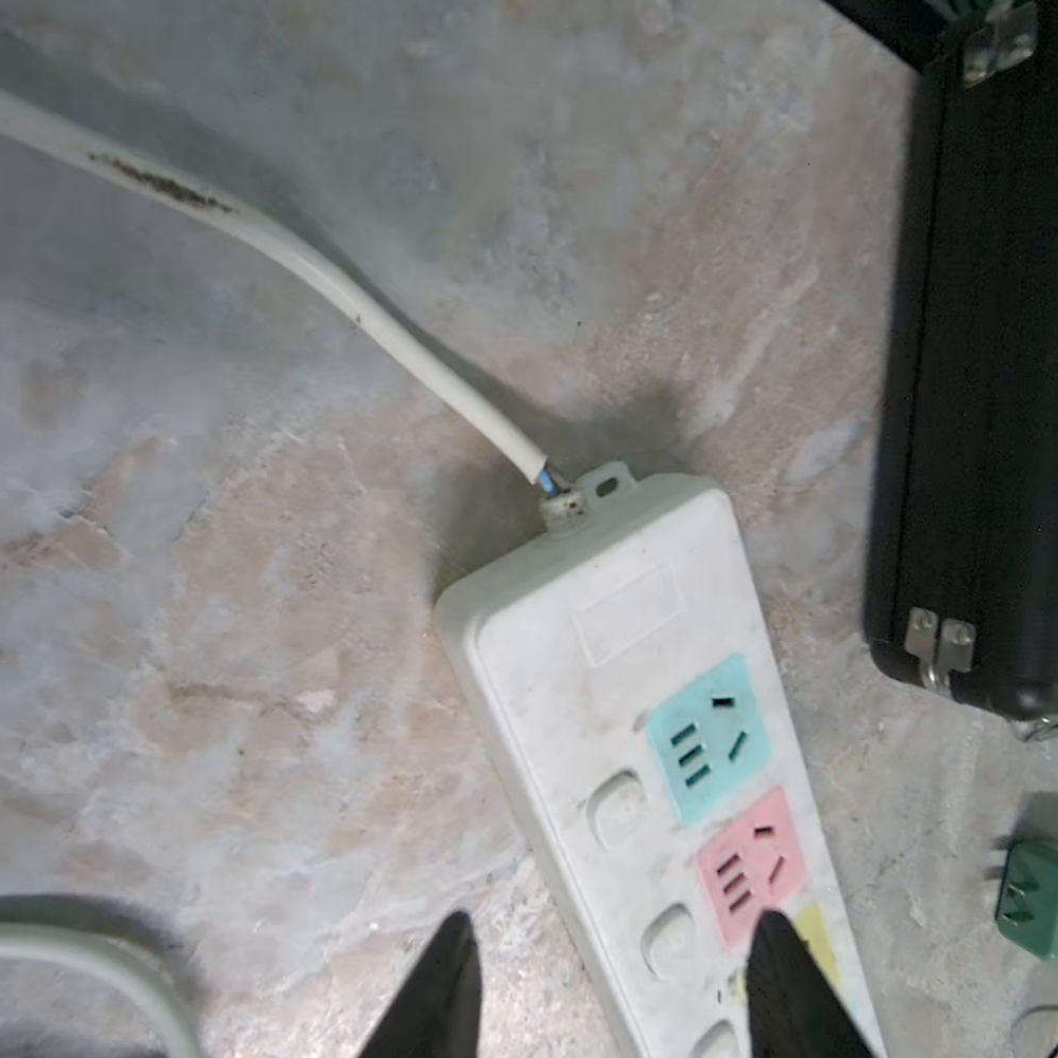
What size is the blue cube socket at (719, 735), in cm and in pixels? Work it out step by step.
True span ≈ 3.3 cm
Edges: (662, 773), (759, 709)
Apparent span = √((759 - 662)² + (773 - 709)²) = 116 px
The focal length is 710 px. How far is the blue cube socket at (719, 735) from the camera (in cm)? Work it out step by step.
Depth = focal length · true span / apparent span = 710 · 3.3 / 116 = 20.2 cm
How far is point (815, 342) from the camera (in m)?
0.24
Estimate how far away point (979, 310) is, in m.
0.23
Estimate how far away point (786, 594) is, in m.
0.24
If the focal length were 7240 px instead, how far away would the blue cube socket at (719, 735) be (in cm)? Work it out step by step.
Depth = focal length · true span / apparent span = 7240 · 3.3 / 116 = 206.0 cm
